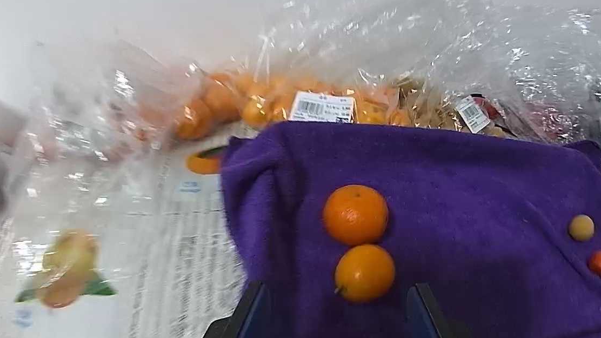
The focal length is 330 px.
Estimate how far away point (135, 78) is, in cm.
22.2
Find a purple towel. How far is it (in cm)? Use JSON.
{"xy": [480, 209], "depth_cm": 25.6}
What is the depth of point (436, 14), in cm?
32.6
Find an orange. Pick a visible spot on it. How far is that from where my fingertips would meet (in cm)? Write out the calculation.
Where the fingertips would meet: at (337, 291), depth ≈ 13.1 cm
Orange: at (354, 212), depth ≈ 20.2 cm
Forward = object depth − fingertip depth = 20.2 − 13.1 = 7.1 cm
Right of the fingertips ≈ 1.0 cm
Down from the fingertips ≈ -3.0 cm
Straight-line distance = √(forward² + right² + down²) = √(7.1² + 1.0² + (-3.0)²) = 7.8 cm
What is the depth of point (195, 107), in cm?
28.1
